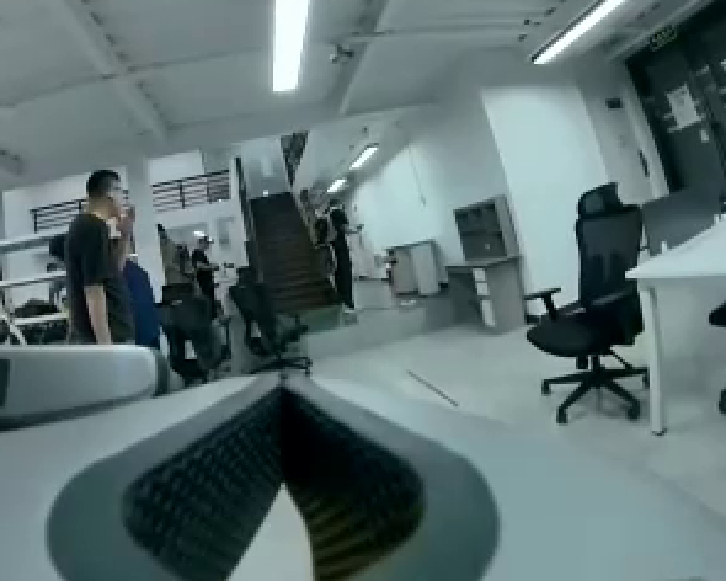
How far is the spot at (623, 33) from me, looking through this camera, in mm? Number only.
3095
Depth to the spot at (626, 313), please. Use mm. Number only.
1646
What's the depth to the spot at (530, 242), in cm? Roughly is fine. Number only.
333
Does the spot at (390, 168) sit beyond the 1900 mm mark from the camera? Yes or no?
yes
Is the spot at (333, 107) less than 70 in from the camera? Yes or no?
no
